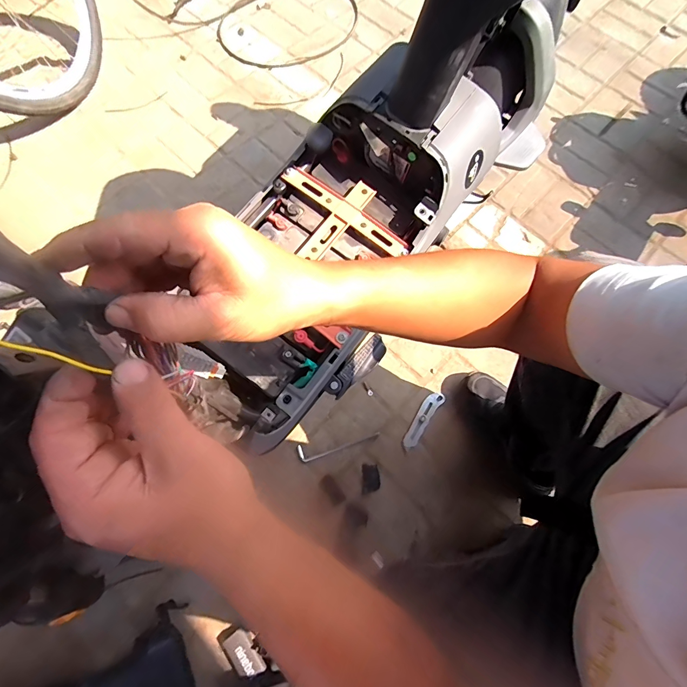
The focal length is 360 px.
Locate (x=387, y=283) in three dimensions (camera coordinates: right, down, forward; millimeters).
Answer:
(31, -41, 250)

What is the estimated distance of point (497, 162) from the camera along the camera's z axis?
69.3cm

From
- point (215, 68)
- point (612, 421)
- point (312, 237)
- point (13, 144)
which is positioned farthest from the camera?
point (215, 68)

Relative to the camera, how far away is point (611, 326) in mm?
244

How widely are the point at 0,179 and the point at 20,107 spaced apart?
0.605ft

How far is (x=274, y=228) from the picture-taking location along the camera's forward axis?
0.544 m

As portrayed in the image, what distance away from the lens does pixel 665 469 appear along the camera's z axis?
8.86 inches

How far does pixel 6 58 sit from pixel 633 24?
182.3 centimetres

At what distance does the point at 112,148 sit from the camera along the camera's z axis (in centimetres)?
98.4

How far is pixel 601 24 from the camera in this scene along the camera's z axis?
1.055m

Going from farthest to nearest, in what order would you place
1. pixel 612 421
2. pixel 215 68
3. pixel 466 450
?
pixel 215 68 > pixel 466 450 > pixel 612 421

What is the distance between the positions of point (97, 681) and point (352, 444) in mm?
572

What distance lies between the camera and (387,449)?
2.443 ft

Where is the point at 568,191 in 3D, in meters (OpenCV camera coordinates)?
(0.573, -0.388, 0.922)

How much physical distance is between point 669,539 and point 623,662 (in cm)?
7.1

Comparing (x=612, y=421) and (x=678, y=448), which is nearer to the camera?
(x=678, y=448)

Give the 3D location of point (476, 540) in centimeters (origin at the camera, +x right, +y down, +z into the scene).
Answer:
(24.6, 36.3, 66.7)

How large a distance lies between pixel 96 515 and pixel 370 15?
1577 millimetres

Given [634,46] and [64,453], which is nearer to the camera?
[64,453]

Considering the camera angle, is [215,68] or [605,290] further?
[215,68]

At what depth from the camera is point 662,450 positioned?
0.758ft

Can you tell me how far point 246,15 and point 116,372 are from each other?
1.490 m

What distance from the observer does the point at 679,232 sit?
2.806 feet
